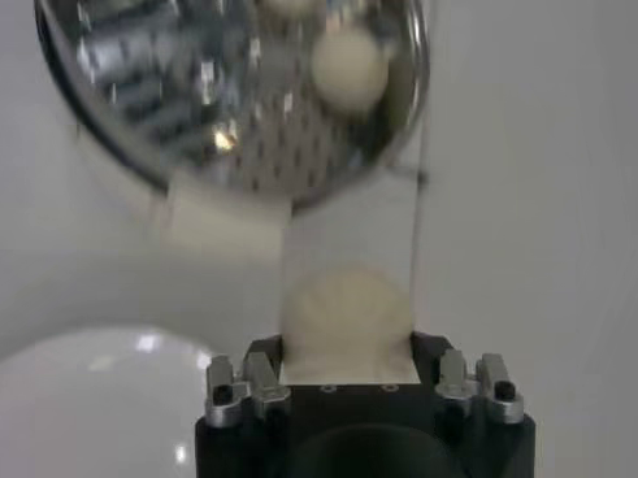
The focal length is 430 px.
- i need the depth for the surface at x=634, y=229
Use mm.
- approx. 704 mm
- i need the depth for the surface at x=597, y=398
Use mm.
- approx. 674 mm
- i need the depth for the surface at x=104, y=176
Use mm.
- approx. 443 mm
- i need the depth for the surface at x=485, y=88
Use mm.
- approx. 611 mm
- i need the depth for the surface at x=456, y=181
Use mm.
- approx. 600 mm
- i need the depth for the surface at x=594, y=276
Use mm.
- approx. 686 mm
